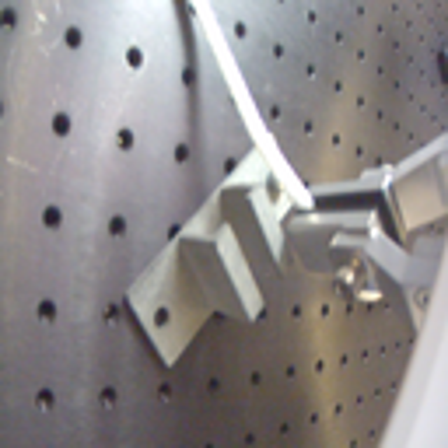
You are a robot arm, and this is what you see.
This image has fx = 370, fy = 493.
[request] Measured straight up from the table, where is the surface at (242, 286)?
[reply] 2.8 centimeters.
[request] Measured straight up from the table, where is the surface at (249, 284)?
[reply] 2.9 centimeters.
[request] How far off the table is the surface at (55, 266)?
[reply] 0.0 centimeters.
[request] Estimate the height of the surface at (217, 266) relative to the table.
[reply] 2.3 centimeters.
